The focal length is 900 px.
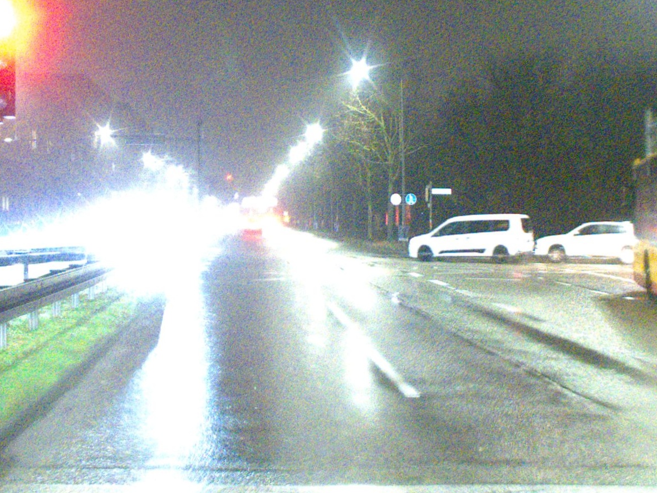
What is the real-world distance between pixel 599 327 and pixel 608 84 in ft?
142

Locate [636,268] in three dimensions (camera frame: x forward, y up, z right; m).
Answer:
(20.31, -0.46, 6.81)

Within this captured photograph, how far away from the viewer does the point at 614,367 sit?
1013 centimetres

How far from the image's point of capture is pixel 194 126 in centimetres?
4153

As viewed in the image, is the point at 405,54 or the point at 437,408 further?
the point at 405,54

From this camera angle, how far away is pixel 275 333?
12.8 metres

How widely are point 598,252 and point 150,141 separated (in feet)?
72.5

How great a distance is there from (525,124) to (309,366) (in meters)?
60.8

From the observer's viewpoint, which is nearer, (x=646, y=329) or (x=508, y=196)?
(x=646, y=329)

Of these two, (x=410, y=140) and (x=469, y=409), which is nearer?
(x=469, y=409)

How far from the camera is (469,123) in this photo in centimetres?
7515

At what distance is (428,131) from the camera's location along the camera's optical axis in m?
53.1

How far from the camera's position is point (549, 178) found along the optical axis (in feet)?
214

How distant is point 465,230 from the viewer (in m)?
34.9

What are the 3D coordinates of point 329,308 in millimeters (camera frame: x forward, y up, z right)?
(16245, -1062, 6)

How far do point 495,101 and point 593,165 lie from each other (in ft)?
36.3

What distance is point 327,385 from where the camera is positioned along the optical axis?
8799 millimetres

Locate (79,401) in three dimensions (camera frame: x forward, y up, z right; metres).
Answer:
(7.74, -1.28, -2.17)

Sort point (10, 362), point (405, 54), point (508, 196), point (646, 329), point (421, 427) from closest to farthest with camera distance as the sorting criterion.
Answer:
point (421, 427)
point (10, 362)
point (646, 329)
point (405, 54)
point (508, 196)

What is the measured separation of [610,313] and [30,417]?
11593 mm

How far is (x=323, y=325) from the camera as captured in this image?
45.0ft

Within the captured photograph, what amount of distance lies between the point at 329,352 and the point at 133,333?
3016 mm

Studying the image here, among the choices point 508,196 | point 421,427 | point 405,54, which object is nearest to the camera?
point 421,427
